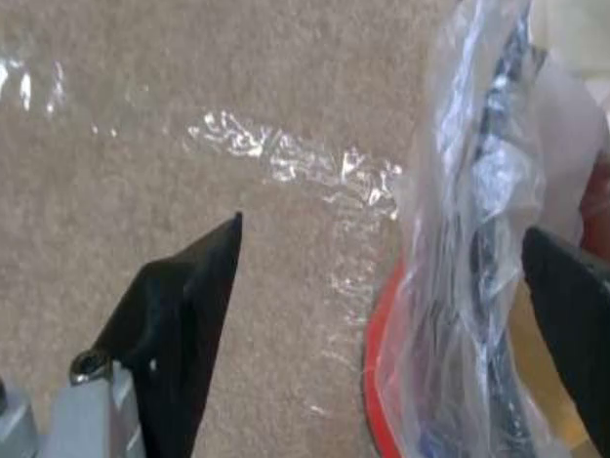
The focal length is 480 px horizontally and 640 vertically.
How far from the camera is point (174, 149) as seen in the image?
1.422 ft

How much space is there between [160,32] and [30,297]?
0.208 meters

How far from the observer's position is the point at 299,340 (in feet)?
1.321

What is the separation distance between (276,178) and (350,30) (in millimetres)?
147

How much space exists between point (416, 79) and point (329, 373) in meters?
0.242

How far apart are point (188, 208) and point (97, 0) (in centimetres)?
17.6

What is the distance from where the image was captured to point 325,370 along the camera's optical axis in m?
0.399

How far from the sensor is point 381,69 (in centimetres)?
48.2

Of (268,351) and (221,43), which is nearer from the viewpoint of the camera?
(268,351)

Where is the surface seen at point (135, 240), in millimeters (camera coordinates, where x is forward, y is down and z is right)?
(409, 8, -139)

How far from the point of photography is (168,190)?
1.388ft

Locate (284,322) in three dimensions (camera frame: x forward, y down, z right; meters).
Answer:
(0.405, 0.059, -0.016)

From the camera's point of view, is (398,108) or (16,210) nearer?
(16,210)

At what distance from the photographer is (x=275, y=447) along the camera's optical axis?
0.379 metres

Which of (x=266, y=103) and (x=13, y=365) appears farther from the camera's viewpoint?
(x=266, y=103)

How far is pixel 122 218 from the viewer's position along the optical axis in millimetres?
412

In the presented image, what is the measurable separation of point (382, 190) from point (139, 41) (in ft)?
0.810

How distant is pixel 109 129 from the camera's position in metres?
0.431

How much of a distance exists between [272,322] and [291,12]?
0.777 feet

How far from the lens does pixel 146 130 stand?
435mm

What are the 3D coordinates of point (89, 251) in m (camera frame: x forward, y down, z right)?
(0.402, 0.014, -0.173)
